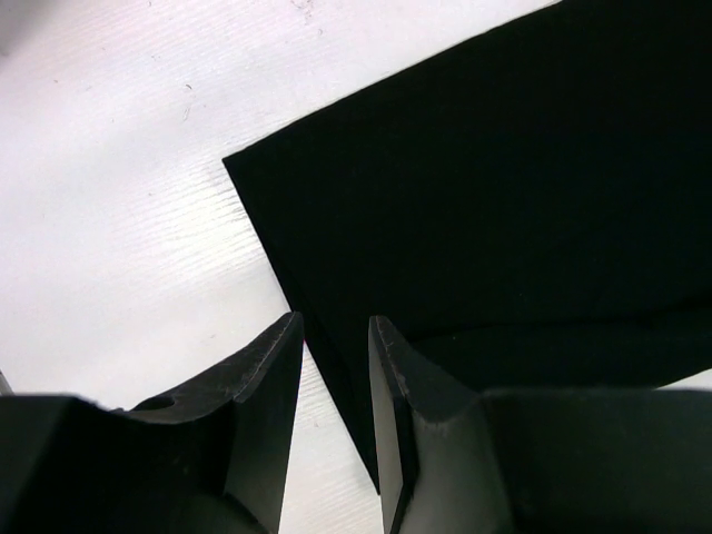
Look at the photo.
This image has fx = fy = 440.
Q: If the end effector travels 10 inches straight along where it's pointed, does it stop short of the black cloth located at (505, 199)? Answer yes or no.
A: No.
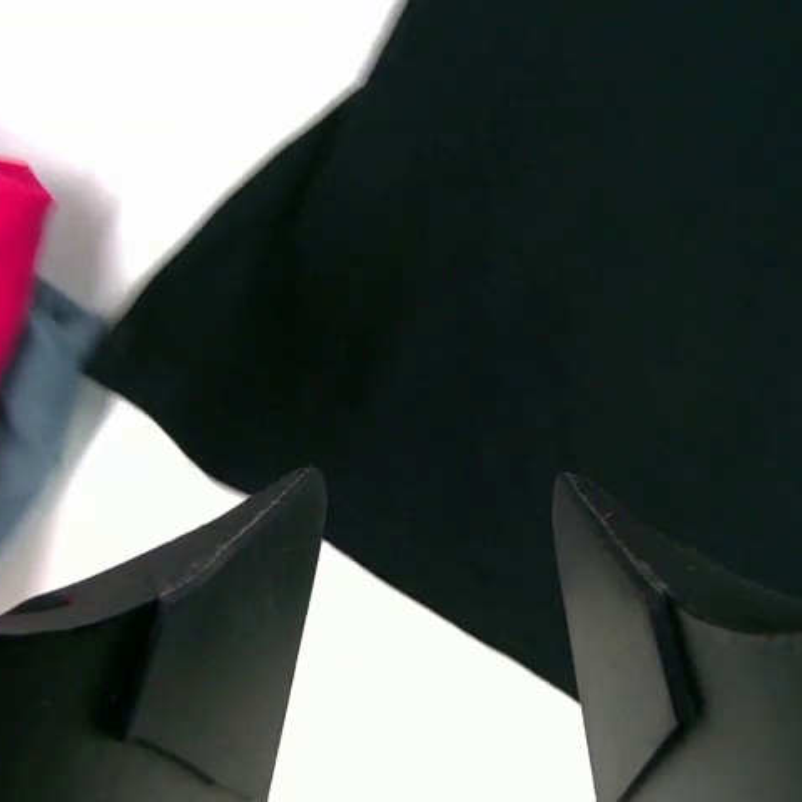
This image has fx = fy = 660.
Q: If the end effector travels 2 inches straight along where it's pointed, does it stop short of the cloth located at (667, 251)? Answer yes or no.
A: Yes.
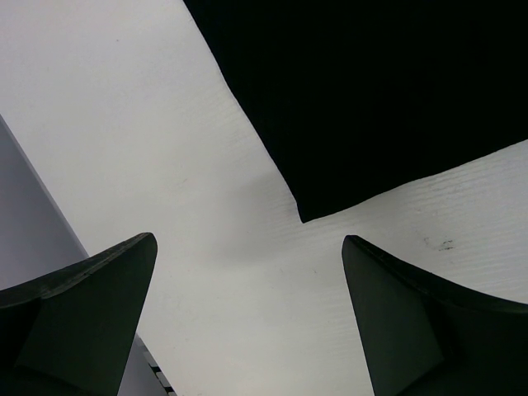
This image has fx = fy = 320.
Q: If the end effector travels 6 inches straight along where it's pointed, does it stop short of the black cloth located at (367, 98)? Answer yes or no.
A: No.
